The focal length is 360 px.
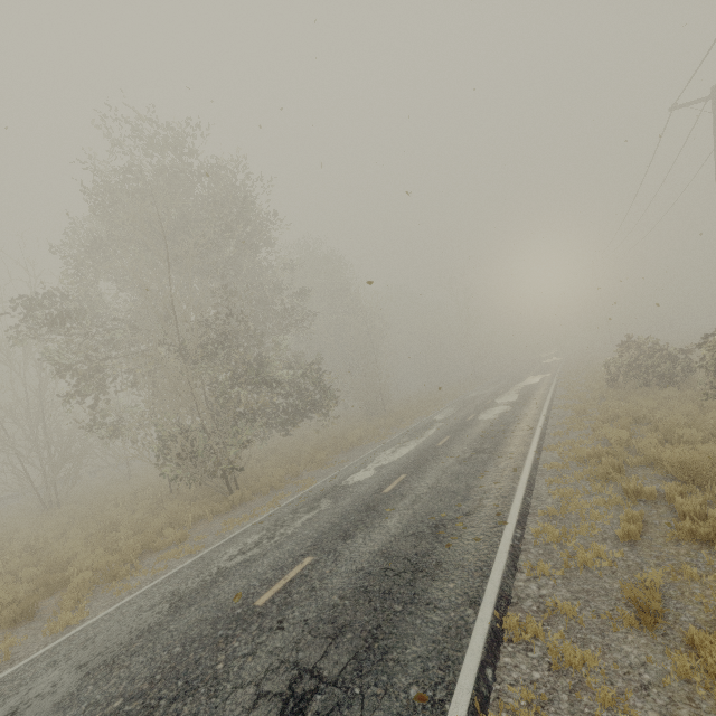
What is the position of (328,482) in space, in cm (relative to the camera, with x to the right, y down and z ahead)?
(-108, 455, 1307)

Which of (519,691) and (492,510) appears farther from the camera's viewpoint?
(492,510)

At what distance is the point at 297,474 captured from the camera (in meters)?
15.8

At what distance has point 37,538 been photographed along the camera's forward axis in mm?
13180

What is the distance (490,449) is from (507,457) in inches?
47.3

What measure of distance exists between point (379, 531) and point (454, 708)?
4246 millimetres

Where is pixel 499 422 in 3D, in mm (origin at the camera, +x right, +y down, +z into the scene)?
(6634, 3015, 16781)

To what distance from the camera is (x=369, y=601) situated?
5578 millimetres

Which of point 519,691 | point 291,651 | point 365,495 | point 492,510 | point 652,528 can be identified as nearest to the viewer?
point 519,691

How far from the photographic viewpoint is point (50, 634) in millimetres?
7098

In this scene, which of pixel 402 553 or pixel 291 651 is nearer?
pixel 291 651

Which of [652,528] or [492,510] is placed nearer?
[652,528]

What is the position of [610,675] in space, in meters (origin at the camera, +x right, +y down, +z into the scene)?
(2.70, 3.40, 3.84)

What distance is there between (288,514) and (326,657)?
620 cm

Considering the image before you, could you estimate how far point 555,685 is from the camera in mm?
3857

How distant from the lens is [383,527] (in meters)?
8.07

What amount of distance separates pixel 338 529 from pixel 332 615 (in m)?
3.06

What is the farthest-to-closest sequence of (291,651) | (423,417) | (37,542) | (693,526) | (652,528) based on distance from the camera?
1. (423,417)
2. (37,542)
3. (652,528)
4. (693,526)
5. (291,651)

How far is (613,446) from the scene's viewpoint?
10242mm

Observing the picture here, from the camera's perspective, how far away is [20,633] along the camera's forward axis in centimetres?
746

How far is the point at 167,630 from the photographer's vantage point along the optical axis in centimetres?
594
